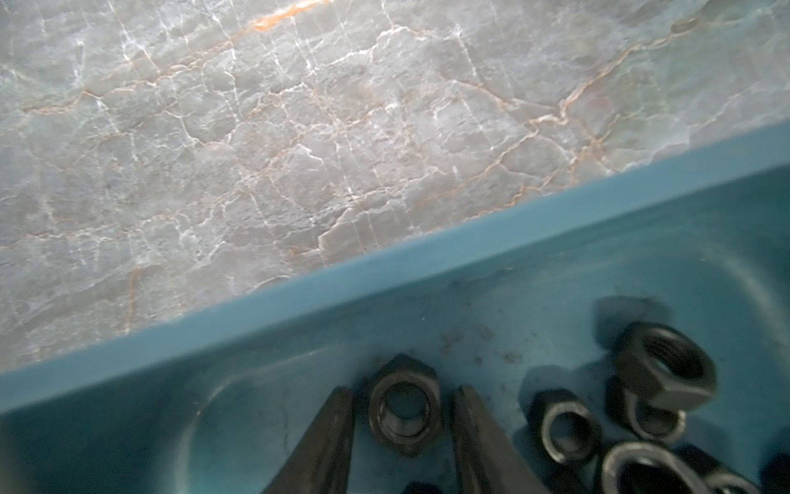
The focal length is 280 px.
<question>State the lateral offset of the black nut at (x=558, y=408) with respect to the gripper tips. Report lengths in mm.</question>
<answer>50 mm right.</answer>
